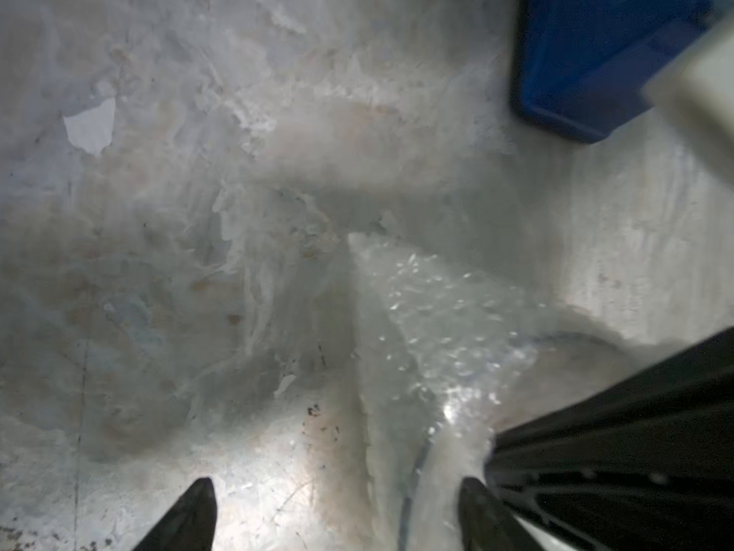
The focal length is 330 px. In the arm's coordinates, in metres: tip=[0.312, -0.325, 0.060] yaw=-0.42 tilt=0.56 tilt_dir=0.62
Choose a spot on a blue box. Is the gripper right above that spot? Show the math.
Blue box: at (586, 64)
Spot straight below the gripper: (300, 422)
Gap right in the image ≈ 0.117 m
Gap up in the image ≈ 0.144 m
Image right, in the arm's axes = (cos(yaw), sin(yaw)) = (cos(-0.42), sin(-0.42)) = (0.913, -0.408)
Image up, in the arm's axes = (-sin(yaw), cos(yaw)) = (0.408, 0.913)
Move = gap right × image right + gap up × image up = 0.117 × (0.913, -0.408) + 0.144 × (0.408, 0.913) = (0.166, 0.084) m
Goal = tip + move = (0.312, -0.325) + (0.166, 0.084) = (0.478, -0.241) m
Distance to move = √(0.166² + 0.084²) = 0.186 m
Lined up (within 0.02 m)? 0.186 ≥ 0.02, so no
